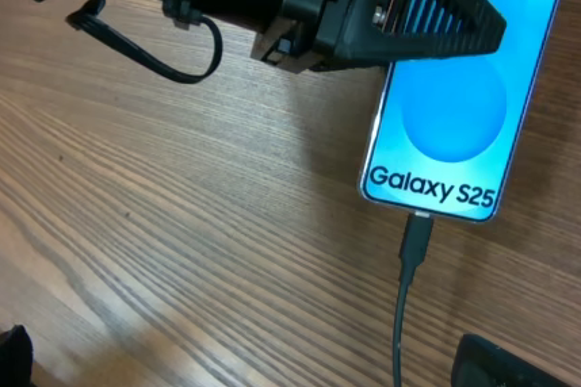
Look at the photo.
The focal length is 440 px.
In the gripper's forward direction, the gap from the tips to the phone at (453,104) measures 129 mm.
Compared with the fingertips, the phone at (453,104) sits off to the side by 96 mm to the right.
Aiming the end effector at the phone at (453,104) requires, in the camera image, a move up.
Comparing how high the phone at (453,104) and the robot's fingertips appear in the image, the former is higher.
